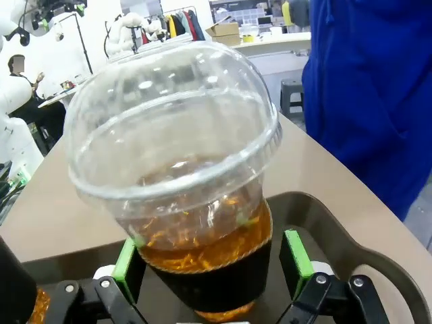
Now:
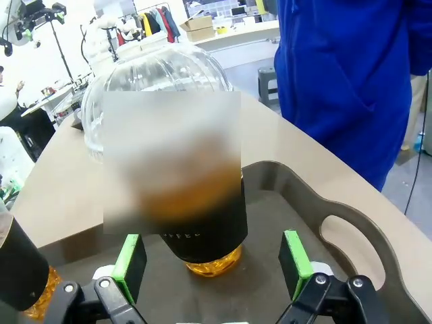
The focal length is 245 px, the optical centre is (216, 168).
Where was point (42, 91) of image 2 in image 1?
[62, 84]
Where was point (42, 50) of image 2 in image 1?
[64, 43]
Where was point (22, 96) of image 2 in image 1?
[40, 88]
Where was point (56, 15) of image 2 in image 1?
[76, 6]
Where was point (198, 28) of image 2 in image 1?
[224, 34]
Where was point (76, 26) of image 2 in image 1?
[101, 22]
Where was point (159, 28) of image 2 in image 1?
[184, 30]
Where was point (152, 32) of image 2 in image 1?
[177, 34]
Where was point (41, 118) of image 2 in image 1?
[59, 111]
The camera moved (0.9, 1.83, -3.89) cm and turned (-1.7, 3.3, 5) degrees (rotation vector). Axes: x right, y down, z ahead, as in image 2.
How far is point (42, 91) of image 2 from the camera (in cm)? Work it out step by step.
In image 1: (62, 84)
Lens distortion: too large to triangulate
Depth ≈ 184.4 cm
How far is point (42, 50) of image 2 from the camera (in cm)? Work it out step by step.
In image 1: (64, 43)
Lens distortion: too large to triangulate
Depth ≈ 194.7 cm
